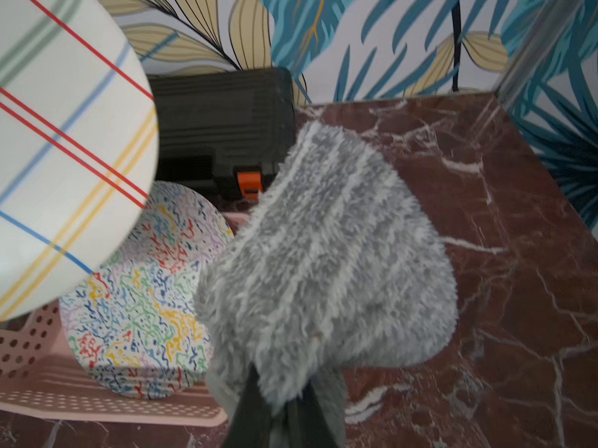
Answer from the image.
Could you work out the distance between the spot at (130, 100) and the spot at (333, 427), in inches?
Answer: about 8.7 in
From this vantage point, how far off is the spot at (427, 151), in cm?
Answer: about 49.1 cm
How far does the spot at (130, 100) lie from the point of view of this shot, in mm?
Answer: about 177 mm
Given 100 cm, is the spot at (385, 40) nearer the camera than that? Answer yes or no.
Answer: yes
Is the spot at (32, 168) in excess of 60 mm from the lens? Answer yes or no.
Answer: yes
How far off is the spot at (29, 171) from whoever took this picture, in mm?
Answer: about 158 mm
